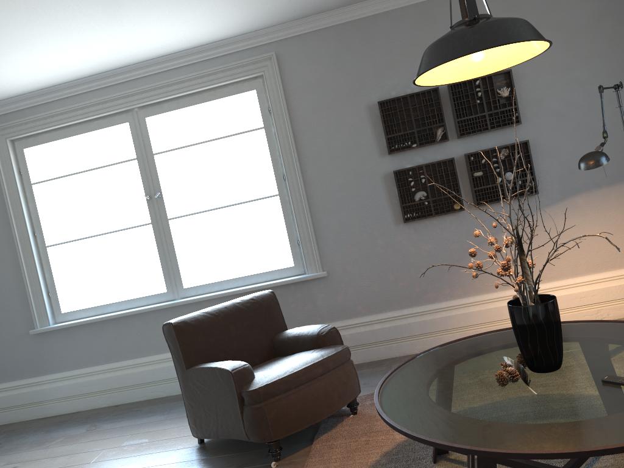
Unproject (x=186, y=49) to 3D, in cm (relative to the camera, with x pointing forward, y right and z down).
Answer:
(431, -100, -144)

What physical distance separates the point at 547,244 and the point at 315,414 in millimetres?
2318

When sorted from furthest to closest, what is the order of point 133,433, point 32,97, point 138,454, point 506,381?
point 32,97, point 133,433, point 138,454, point 506,381

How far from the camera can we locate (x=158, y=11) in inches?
137

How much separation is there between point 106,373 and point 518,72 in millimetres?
4148

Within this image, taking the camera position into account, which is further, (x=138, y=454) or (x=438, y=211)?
(x=438, y=211)

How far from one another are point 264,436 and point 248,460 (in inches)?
12.2

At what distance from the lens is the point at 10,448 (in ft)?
13.4

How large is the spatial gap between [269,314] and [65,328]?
2148 millimetres

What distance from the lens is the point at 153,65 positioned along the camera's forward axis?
14.4 feet

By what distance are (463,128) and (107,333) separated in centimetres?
339

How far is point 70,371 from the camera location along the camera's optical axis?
471 cm

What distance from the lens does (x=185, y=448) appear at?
3336 millimetres

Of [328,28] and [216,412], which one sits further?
[328,28]

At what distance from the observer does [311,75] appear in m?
4.27

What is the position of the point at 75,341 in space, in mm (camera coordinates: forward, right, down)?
(4700, -2054, 966)

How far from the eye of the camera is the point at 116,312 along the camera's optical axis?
465 cm

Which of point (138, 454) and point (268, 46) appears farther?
point (268, 46)

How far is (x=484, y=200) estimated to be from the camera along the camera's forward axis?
409 cm

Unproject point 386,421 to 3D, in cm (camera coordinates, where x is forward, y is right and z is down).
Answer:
(191, 26, 68)

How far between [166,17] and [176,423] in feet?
9.19

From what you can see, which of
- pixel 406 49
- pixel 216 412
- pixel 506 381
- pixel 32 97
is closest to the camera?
pixel 506 381

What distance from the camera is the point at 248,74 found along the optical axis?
4.32 meters
